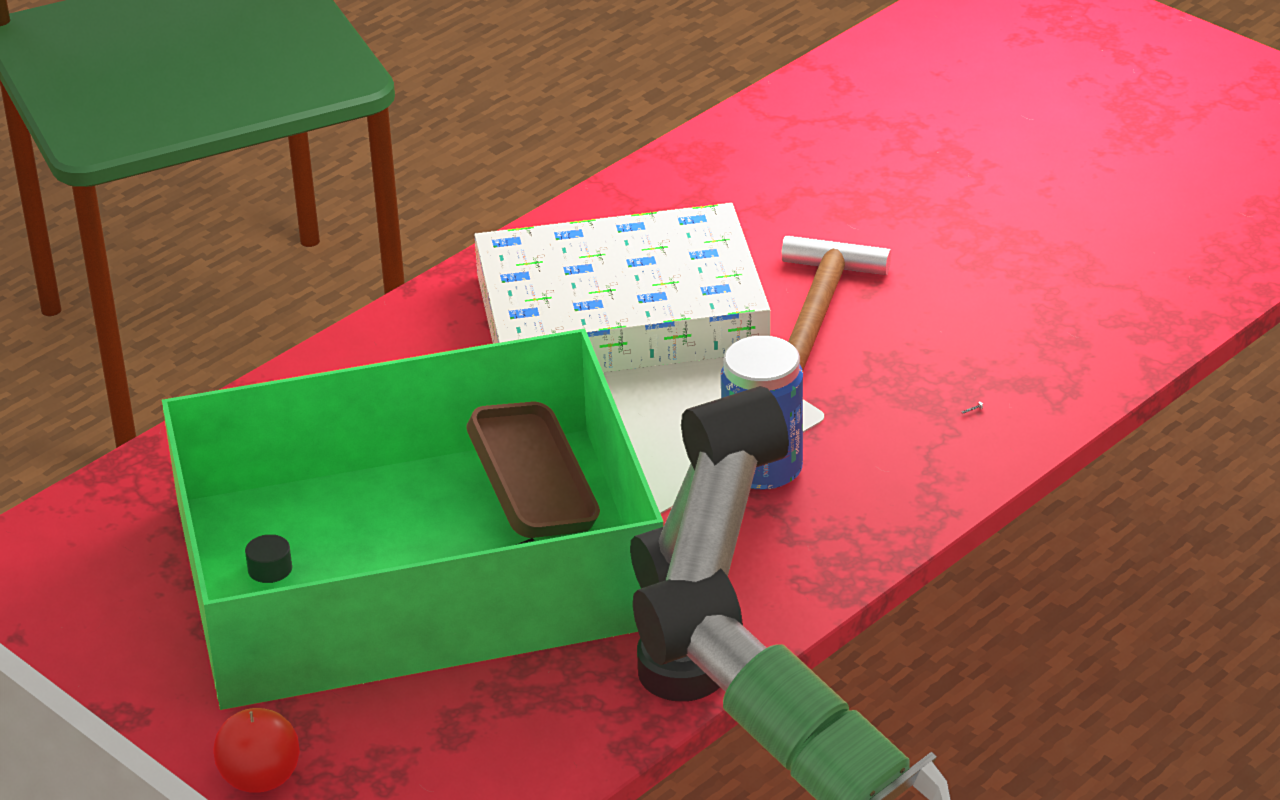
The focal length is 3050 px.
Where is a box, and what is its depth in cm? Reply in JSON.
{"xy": [627, 285], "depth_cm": 305.3}
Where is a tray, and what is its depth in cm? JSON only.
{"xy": [532, 469], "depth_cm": 283.3}
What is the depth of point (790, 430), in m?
2.830
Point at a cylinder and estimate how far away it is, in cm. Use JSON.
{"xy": [268, 558], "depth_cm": 276.5}
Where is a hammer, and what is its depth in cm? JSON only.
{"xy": [826, 280], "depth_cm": 309.6}
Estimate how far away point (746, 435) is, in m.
2.356
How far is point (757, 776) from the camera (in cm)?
346.0
